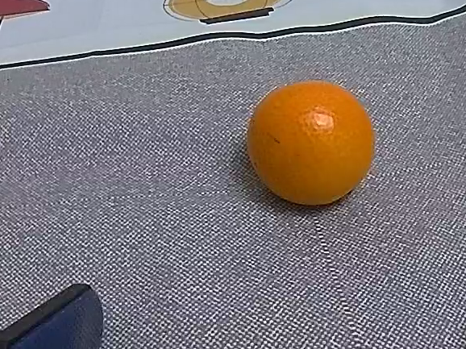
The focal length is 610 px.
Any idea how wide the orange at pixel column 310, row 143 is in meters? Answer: 0.039
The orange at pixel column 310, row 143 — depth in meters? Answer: 0.174
